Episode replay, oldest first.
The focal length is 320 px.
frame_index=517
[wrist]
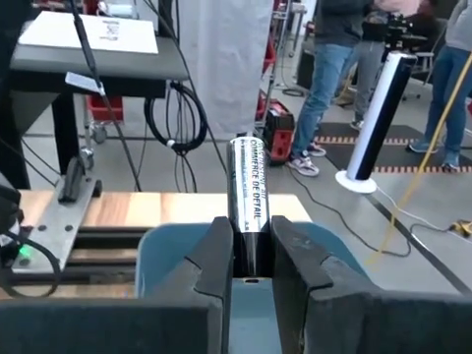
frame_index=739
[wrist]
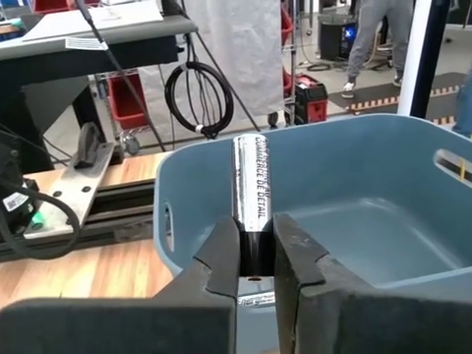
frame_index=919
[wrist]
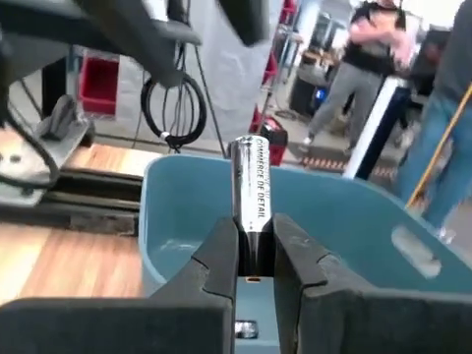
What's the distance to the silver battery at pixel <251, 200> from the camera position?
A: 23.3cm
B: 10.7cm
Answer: B: 10.7cm
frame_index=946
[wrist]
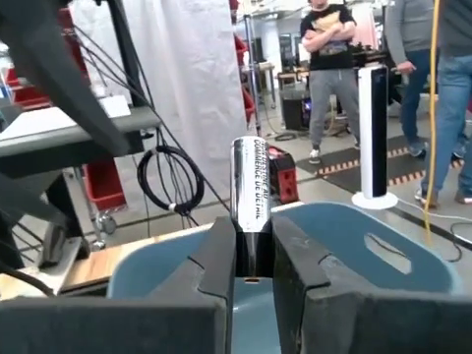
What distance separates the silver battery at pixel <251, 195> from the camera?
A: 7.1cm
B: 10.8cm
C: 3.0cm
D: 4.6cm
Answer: B: 10.8cm
